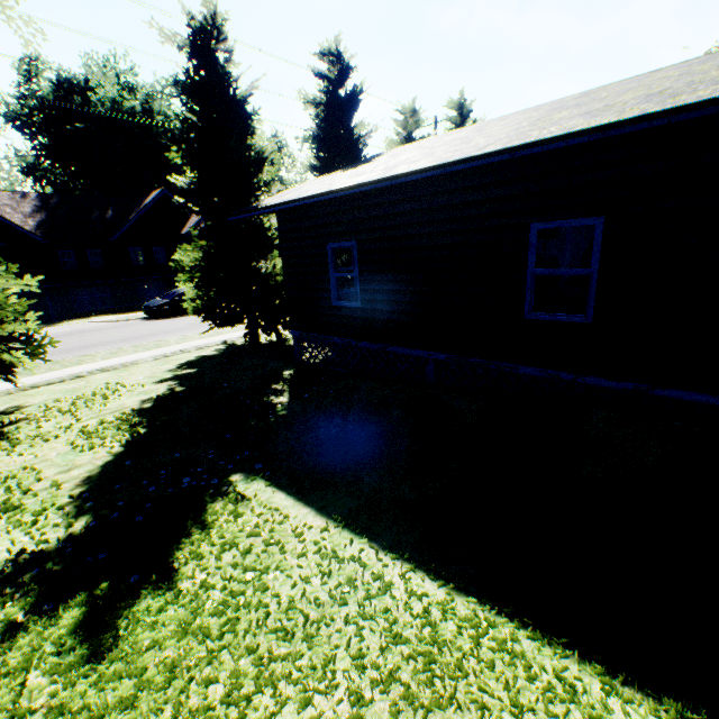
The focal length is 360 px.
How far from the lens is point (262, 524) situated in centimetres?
463

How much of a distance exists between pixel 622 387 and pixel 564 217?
9.17ft

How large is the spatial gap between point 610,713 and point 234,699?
2.70 m

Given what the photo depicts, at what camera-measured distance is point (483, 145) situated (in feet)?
18.7

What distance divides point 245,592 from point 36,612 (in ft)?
6.83

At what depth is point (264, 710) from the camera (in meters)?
2.69

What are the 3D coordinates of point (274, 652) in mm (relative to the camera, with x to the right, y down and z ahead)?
(-735, 2538, 3117)

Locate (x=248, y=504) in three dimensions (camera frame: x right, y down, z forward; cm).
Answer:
(-155, 203, 502)

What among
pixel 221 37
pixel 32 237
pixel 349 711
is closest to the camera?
pixel 349 711

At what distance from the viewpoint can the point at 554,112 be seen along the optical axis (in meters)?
6.82

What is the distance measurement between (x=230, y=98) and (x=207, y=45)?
1570mm

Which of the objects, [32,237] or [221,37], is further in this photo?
[32,237]

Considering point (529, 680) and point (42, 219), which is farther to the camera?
point (42, 219)

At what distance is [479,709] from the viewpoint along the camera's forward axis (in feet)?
8.23

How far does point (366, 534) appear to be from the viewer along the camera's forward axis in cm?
427

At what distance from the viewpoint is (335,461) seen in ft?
18.9

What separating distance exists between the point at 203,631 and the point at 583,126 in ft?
22.2

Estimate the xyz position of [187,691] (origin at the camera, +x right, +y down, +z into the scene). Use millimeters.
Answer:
(-1360, 2619, 2836)

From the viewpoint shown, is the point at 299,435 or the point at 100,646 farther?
the point at 299,435

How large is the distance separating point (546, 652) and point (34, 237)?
1562 inches

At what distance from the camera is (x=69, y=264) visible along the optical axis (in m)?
38.6

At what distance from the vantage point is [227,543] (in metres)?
4.33

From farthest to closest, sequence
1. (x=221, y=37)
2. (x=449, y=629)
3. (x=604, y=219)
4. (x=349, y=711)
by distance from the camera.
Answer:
(x=221, y=37), (x=604, y=219), (x=449, y=629), (x=349, y=711)
